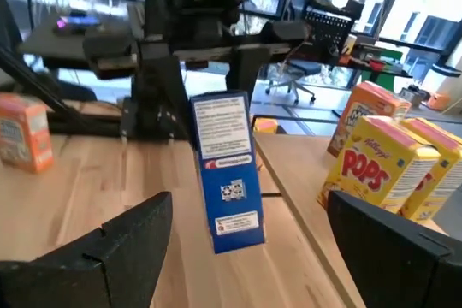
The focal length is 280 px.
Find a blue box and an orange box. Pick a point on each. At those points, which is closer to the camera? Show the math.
Blue box: pixel (226, 155), depth ~ 20.5 cm
Orange box: pixel (17, 112), depth ~ 43.5 cm
Depths: 20.5 < 43.5
Answer: blue box
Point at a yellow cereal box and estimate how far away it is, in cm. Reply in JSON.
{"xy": [387, 157], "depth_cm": 27.0}
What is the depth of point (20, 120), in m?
0.441
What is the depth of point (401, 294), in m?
0.067
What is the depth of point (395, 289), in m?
0.069
